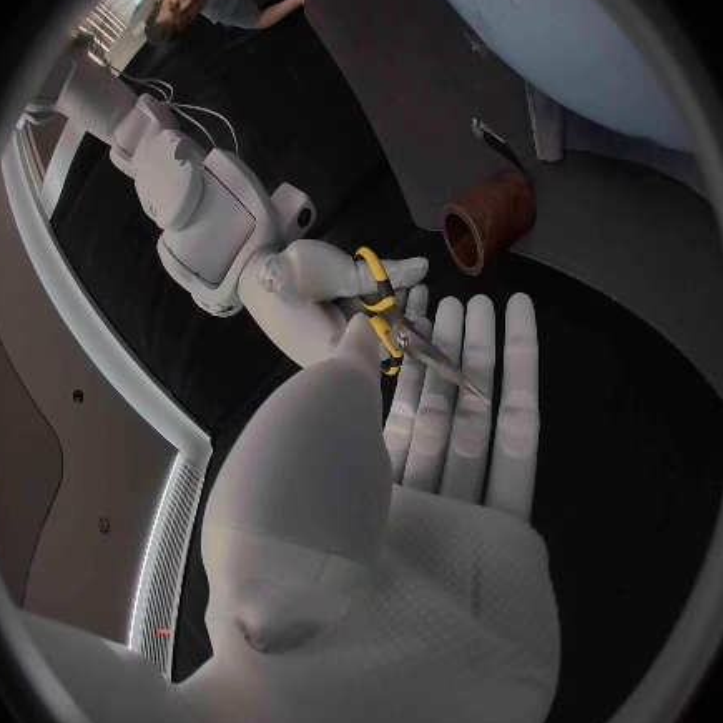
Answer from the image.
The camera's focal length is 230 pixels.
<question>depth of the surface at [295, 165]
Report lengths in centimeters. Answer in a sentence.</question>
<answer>Relative to the camera, the surface at [295, 165] sits at a depth of 78.1 centimetres.</answer>
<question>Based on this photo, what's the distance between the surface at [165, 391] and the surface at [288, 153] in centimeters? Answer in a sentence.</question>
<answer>Between the surface at [165, 391] and the surface at [288, 153], the distance is 140.9 centimetres.</answer>
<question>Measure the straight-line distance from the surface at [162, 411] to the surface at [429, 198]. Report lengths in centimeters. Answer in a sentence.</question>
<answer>The real-world distance between the surface at [162, 411] and the surface at [429, 198] is approximately 169.9 centimetres.</answer>
